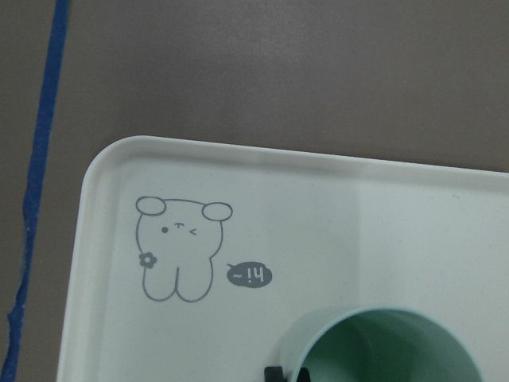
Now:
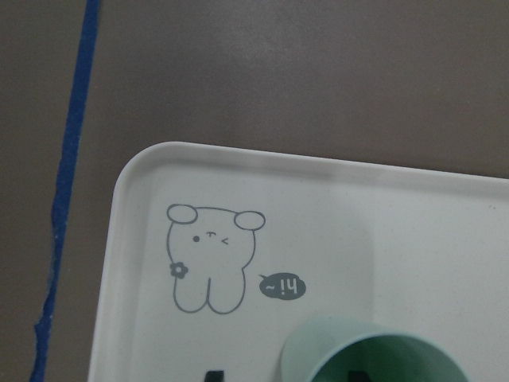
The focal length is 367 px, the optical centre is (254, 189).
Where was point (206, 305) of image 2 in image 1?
[174, 293]
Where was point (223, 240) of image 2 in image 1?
[191, 231]
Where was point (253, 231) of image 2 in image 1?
[220, 221]
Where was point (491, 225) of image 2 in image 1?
[453, 214]
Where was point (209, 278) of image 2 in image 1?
[177, 267]
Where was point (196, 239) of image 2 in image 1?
[165, 230]
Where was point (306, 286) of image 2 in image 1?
[272, 274]
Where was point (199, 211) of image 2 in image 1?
[167, 203]
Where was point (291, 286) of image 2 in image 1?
[258, 275]
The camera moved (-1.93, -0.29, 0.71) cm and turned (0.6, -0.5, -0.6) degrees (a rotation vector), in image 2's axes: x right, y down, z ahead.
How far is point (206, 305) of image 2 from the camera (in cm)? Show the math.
Match in image 1: (174, 293)
Lens distortion: small
With the camera's turn undone = (174, 293) rotated by (-0.6, 0.5, 0.6) degrees = (176, 296)
Disparity in x = 176 - 206 = -30 px
Pixels from centre = 176 - 254 = -78 px
Depth = (focal length * move right - pixels from centre * move ahead) / disparity = (367 * (-1.93) - (-78) * 0.71) / (-30) = (-708.31 - (-55.38)) / (-30) = -652.93 / (-30) = 21.8 cm
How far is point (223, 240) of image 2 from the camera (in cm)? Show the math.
Match in image 1: (191, 231)
Lens distortion: small
With the camera's turn undone = (191, 231) rotated by (-0.6, 0.5, 0.6) degrees = (194, 234)
Disparity in x = 194 - 223 = -29 px
Pixels from centre = 194 - 254 = -60 px
Depth = (focal length * move right - pixels from centre * move ahead) / disparity = (367 * (-1.93) - (-60) * 0.71) / (-29) = (-708.31 - (-42.6)) / (-29) = -665.71 / (-29) = 23.0 cm
